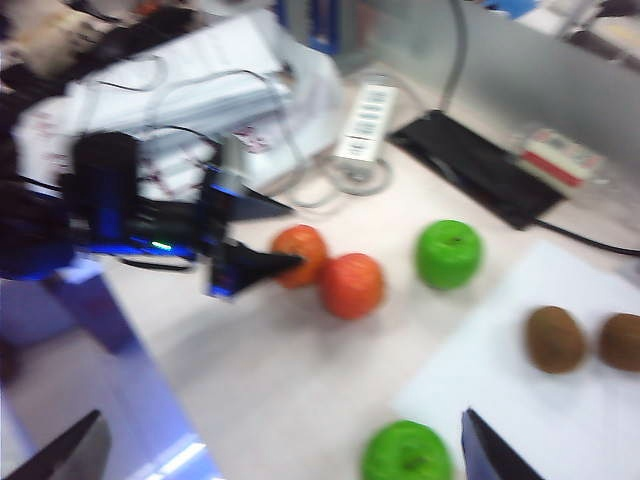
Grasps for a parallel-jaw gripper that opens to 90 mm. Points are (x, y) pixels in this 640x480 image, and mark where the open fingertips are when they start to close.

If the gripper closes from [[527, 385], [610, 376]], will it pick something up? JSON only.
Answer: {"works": false, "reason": "slips"}

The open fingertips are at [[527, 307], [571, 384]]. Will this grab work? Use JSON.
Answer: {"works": true}

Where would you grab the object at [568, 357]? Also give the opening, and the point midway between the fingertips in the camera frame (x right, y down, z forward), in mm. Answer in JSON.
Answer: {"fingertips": [[509, 322], [596, 363]], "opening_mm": 89, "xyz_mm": [237, 109, 481]}

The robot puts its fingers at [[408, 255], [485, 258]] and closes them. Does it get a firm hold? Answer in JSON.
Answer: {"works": true}

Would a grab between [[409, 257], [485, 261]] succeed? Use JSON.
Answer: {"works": true}

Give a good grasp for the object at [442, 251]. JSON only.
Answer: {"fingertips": [[409, 247], [487, 267]]}

